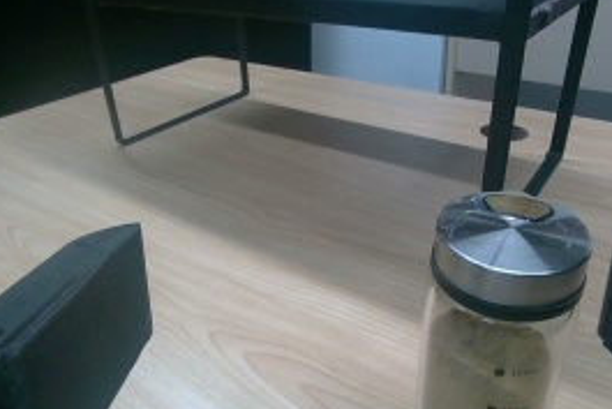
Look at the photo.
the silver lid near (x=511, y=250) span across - 61 mm
